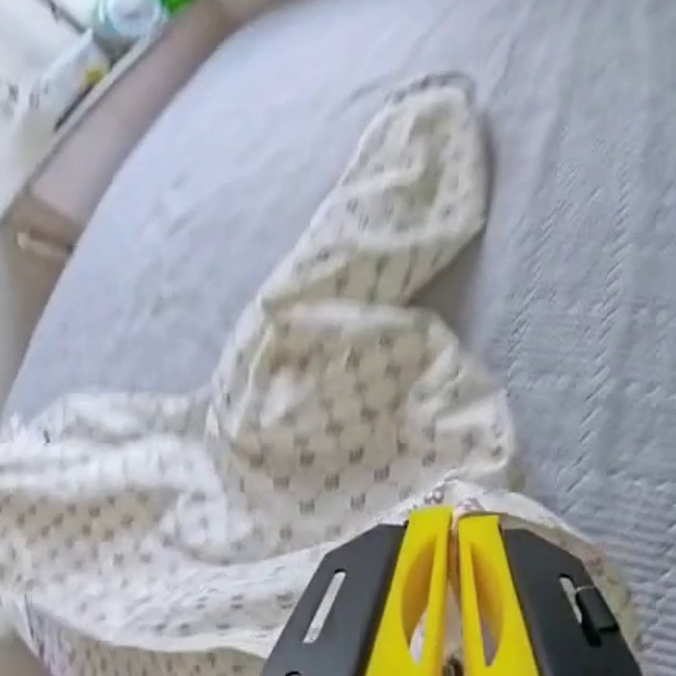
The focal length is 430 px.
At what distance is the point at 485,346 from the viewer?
0.349 m

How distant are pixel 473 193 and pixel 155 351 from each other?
477 millimetres

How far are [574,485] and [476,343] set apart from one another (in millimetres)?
146

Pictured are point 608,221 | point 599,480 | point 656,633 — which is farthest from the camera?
point 608,221

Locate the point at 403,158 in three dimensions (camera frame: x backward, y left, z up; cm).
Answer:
(-47.3, -6.0, 19.8)

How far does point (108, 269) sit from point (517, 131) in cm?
85.2

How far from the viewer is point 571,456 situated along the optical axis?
0.264 meters

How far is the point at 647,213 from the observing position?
1.087 feet

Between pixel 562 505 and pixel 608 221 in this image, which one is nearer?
pixel 562 505

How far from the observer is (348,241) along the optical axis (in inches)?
16.07

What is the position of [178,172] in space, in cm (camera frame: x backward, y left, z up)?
(-99.2, 37.0, 39.4)

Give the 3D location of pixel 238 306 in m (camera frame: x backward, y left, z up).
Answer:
(-0.565, 0.124, 0.043)

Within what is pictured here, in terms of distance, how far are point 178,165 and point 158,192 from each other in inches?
2.93

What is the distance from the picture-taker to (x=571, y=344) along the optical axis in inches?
12.13

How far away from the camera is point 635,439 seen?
0.245 metres

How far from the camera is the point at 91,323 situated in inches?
34.48

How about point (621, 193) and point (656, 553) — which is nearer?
point (656, 553)

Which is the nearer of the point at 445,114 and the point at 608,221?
the point at 608,221

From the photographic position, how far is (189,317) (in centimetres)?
62.9

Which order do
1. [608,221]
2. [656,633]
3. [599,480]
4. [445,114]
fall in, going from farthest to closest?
1. [445,114]
2. [608,221]
3. [599,480]
4. [656,633]

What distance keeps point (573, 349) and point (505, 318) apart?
6.5 cm

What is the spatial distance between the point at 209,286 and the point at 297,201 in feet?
0.540

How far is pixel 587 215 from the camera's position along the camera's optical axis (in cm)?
36.4
